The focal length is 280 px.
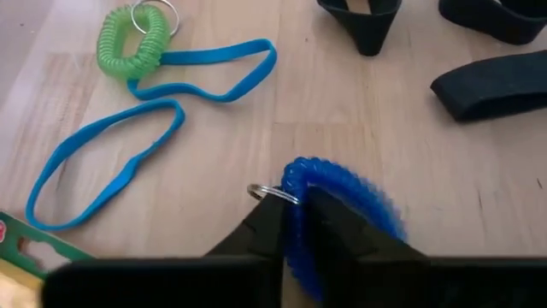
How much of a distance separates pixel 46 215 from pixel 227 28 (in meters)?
0.12

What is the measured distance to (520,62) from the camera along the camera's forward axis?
0.361ft

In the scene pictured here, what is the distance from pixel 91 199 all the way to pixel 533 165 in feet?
0.59

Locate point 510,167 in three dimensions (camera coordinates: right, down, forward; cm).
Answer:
(9.4, 0.6, 10.9)

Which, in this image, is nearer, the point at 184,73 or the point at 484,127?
the point at 484,127

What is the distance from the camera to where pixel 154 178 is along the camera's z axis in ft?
0.39

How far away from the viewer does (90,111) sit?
134 millimetres

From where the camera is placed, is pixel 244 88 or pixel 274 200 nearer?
pixel 274 200

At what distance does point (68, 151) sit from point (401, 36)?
16.6 cm

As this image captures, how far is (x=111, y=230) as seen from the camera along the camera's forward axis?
112mm

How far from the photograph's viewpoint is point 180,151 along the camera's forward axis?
12.3 cm

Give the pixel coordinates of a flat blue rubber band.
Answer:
(112, 167)

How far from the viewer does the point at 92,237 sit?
0.11m

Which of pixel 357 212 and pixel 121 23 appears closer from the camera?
pixel 357 212

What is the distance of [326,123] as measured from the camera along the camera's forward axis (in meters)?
0.12

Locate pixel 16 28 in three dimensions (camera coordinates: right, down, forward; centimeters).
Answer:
(-14.8, -7.2, 15.9)

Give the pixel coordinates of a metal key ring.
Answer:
(286, 197)

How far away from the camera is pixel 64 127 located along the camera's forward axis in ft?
0.43

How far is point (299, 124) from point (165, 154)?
0.06 m
